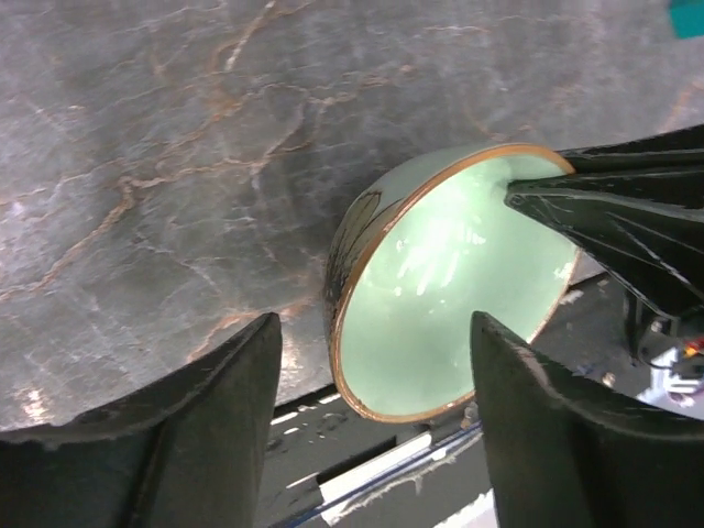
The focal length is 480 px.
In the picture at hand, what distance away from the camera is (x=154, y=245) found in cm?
18.6

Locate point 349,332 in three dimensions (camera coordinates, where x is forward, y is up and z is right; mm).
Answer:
(177, -26, -1)

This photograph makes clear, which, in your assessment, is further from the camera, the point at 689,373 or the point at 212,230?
the point at 689,373

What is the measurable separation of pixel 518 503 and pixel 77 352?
162mm

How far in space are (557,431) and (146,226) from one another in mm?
160

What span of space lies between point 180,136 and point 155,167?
15 mm

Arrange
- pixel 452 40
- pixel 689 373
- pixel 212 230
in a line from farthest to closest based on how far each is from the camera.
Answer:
1. pixel 689 373
2. pixel 452 40
3. pixel 212 230

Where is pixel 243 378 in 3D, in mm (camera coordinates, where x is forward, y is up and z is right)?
(107, -26, -24)

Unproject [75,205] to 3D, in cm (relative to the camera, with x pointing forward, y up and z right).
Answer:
(17.2, 2.1, -9.7)

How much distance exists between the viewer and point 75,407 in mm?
185

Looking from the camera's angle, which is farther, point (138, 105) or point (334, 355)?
point (138, 105)

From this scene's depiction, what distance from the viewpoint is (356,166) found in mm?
218

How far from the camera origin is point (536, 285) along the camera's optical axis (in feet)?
0.682

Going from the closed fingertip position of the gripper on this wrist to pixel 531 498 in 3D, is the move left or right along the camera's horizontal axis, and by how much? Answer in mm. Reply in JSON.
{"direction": "right", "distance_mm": 27}

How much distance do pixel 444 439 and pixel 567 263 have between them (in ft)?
0.441

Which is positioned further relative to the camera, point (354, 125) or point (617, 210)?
point (354, 125)

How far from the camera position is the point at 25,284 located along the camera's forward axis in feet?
0.558

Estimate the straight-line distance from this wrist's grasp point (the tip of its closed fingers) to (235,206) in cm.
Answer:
8.4

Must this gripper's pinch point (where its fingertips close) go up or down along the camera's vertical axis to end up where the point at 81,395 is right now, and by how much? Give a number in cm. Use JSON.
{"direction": "down", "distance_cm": 3.1}

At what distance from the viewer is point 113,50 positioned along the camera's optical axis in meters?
0.167

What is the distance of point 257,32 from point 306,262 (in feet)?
0.313

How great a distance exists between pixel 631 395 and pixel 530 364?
13.16 inches

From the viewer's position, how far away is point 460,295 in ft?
0.711

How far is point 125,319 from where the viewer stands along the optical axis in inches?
7.35

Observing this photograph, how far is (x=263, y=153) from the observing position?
0.198 m

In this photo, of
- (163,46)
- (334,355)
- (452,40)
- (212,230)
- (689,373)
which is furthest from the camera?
(689,373)

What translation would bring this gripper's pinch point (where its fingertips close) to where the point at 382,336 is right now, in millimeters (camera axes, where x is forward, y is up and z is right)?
(48, -11, 6)
